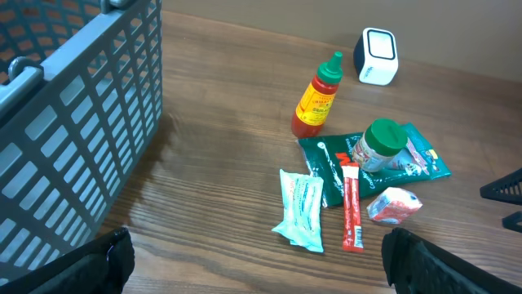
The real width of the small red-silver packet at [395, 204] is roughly 7.8 cm.
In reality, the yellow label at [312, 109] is 5.4 cm wide.
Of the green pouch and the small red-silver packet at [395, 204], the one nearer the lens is the small red-silver packet.
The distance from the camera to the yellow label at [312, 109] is 46.8 cm.
